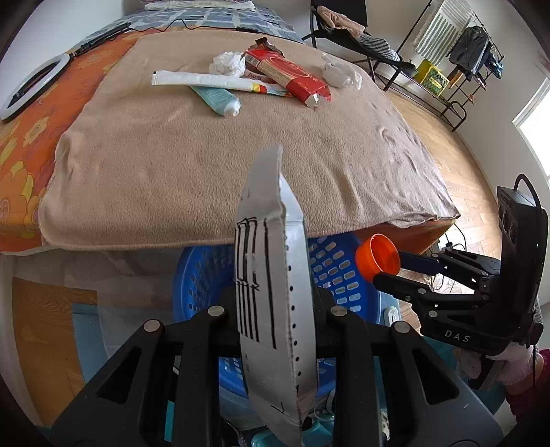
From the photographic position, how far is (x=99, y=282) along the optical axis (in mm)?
338

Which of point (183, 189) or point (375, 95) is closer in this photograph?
point (183, 189)

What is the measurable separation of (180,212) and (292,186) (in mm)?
110

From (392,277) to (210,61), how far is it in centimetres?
40.7

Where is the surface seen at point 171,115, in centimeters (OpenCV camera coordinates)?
(-12.0, -11.7, 20.3)

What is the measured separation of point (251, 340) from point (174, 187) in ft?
0.499

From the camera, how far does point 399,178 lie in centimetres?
28.7

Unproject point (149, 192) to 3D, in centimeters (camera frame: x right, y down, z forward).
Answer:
(-11.1, -2.2, 16.2)

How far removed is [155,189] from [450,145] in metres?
2.415

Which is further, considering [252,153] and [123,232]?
[252,153]

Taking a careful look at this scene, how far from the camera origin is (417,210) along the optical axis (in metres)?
0.261

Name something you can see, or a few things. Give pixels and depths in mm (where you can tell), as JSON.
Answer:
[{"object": "tan blanket", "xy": [206, 172], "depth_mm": 187}, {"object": "crumpled tissue", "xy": [227, 63], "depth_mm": 216}, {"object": "clothes rack", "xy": [454, 108]}, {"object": "white wad", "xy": [338, 73], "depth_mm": 334}, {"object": "flattened green-and-white milk carton", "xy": [272, 241]}, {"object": "blue mesh basket", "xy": [343, 271]}]

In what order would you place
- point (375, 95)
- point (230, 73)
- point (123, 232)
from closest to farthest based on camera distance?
point (123, 232) < point (230, 73) < point (375, 95)

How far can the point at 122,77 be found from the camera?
0.215 metres

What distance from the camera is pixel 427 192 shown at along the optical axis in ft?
1.020

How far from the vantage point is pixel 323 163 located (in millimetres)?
240

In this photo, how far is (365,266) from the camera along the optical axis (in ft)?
0.577

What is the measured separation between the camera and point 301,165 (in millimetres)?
226
